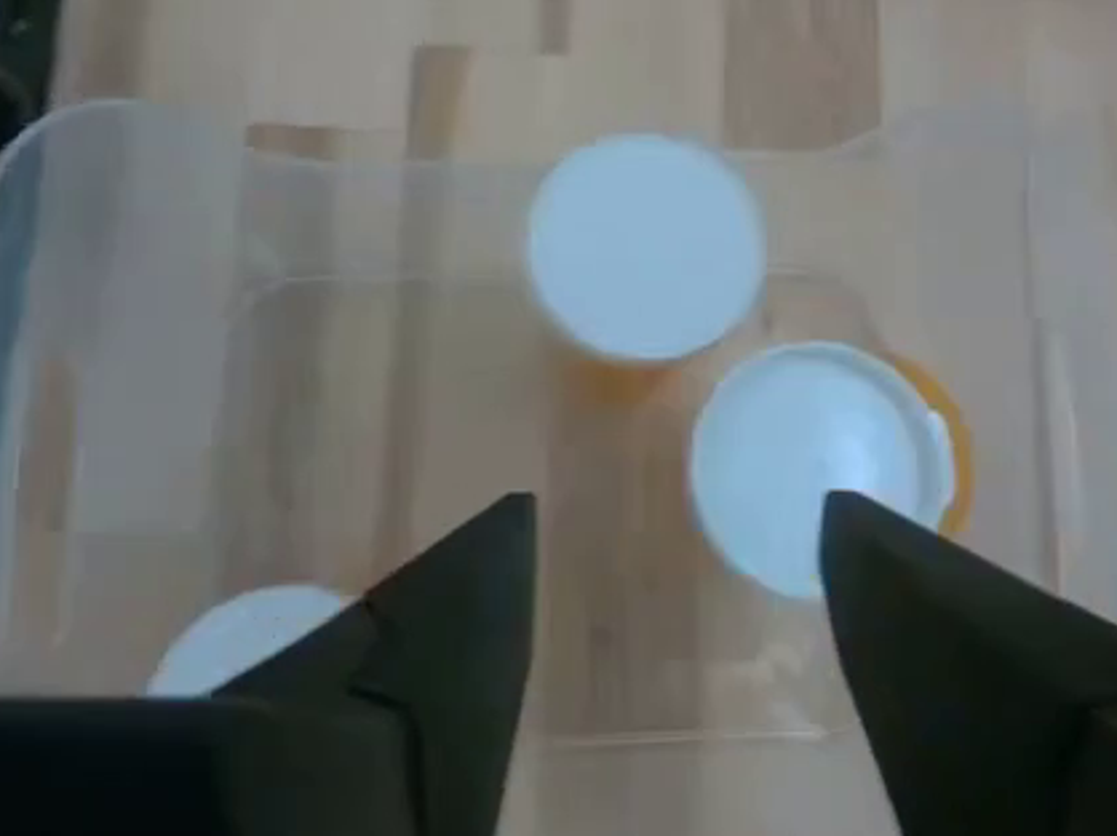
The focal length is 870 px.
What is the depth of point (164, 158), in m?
0.233
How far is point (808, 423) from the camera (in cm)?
15.5
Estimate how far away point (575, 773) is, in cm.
21.1
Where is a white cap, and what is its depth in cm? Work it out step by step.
Location: (645, 255)
Endpoints: (527, 247), (762, 247)
Apparent span = 762 - 527 = 235 px
Physical span ≈ 4.4 cm
Distance = focal length * physical span / apparent span = 870 * 4.4 / 235 = 16.3 cm
